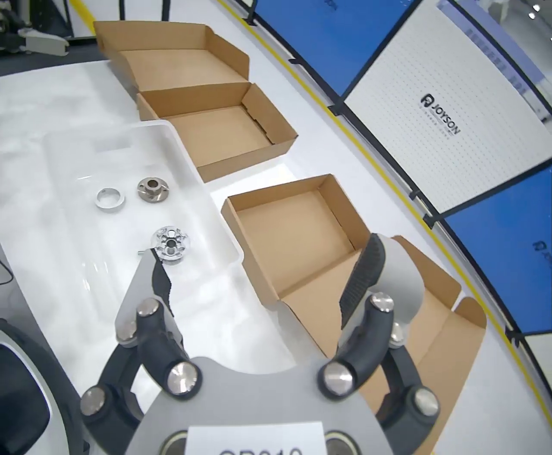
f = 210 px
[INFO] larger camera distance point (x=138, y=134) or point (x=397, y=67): Point (x=397, y=67).
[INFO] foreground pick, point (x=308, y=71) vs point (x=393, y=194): Point (x=393, y=194).
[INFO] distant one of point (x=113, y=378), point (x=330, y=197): Point (x=330, y=197).
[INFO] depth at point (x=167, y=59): 52.9 cm.
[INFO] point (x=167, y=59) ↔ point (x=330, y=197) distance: 56.3 cm.
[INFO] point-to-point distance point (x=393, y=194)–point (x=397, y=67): 100.9 cm.
